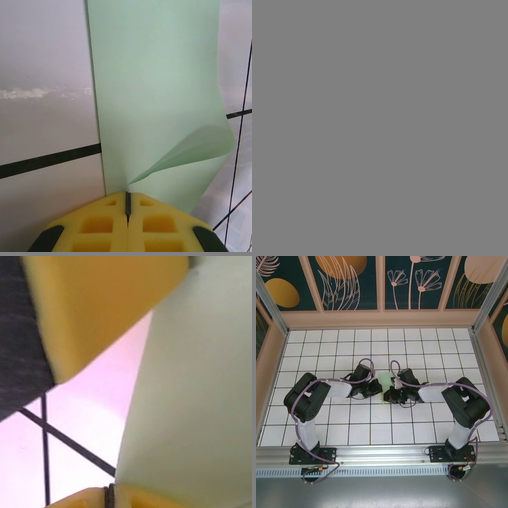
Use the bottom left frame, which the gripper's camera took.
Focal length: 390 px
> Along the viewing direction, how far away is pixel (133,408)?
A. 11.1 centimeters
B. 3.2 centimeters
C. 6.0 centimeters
A.
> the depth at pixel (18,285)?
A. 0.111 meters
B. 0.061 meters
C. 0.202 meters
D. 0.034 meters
B.
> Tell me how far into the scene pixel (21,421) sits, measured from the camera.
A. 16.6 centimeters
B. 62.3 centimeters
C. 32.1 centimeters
A.
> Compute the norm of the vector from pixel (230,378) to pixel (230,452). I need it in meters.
0.017 meters.
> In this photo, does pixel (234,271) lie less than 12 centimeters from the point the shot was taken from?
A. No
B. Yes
B.
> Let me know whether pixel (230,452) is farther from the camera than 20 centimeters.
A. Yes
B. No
B.
